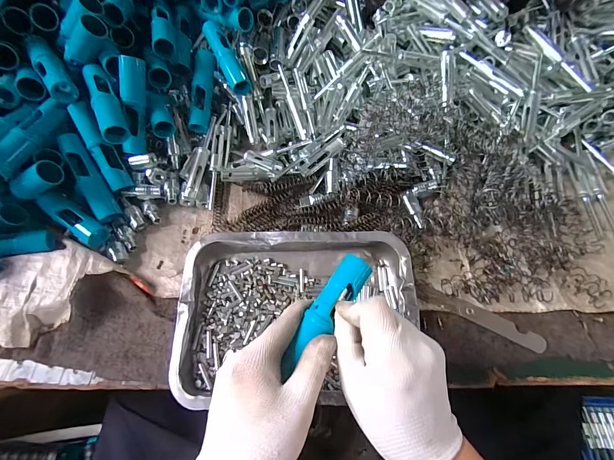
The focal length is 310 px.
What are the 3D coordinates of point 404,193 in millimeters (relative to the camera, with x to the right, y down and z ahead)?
(132, -49, 419)

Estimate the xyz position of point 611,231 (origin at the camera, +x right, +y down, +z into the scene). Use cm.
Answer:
(37.9, 0.2, 38.4)

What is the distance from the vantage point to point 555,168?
1.400 ft

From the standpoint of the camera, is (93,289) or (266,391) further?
(93,289)

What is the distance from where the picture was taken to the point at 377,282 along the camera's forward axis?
1.203ft

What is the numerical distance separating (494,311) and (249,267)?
28.8 centimetres

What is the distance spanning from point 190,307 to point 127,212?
6.95 inches

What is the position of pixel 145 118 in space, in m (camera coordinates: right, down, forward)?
(-0.223, -0.153, 0.426)

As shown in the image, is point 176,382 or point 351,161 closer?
point 176,382

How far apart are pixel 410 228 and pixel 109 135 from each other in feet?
1.29

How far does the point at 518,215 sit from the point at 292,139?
0.33 m

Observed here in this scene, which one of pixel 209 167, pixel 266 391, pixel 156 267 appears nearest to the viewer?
pixel 266 391

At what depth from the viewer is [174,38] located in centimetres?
44.8

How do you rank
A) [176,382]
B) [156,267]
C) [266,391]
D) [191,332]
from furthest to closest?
1. [156,267]
2. [191,332]
3. [176,382]
4. [266,391]

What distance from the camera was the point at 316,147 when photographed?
0.44 m

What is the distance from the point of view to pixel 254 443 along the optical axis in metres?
0.20

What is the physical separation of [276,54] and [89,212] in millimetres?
357

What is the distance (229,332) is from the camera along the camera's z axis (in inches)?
13.70

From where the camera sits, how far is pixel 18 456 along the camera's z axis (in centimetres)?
44.4

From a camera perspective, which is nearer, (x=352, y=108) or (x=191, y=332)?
(x=191, y=332)

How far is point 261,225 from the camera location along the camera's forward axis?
426mm

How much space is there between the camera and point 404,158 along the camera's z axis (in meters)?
0.45

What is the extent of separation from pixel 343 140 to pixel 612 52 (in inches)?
15.87
